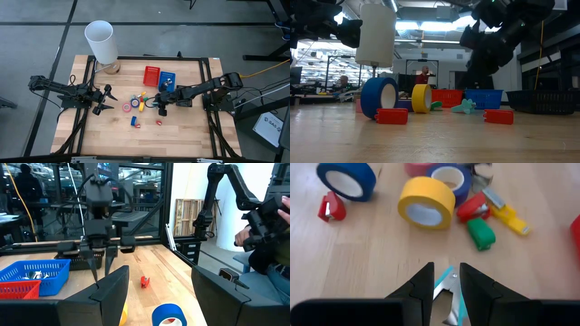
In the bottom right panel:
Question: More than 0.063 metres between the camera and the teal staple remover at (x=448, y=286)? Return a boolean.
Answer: true

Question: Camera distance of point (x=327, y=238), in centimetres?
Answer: about 18.7 centimetres

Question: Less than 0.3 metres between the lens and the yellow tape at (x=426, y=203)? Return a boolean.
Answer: true

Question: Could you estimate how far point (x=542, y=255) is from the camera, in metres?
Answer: about 0.168 metres

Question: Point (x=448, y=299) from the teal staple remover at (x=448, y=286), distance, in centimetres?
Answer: about 1.3 centimetres

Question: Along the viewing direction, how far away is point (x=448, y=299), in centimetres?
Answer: about 15.3 centimetres

